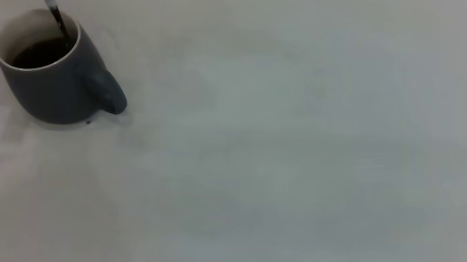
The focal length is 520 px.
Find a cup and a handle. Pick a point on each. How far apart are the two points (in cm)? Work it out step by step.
Cup: at (62, 92), depth ≈ 48.3 cm
Handle: at (102, 86), depth ≈ 50.8 cm
Difference in the image plane ≈ 2.9 cm
Depth difference = 50.8 − 48.3 = 2.5 cm
Total distance = √(difference in the image plane² + depth difference²) = √(2.9² + 2.5²) = 3.8 cm
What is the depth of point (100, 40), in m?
0.598
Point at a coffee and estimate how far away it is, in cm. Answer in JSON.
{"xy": [43, 53], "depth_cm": 51.5}
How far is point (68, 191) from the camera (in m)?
0.508
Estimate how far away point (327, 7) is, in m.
0.632
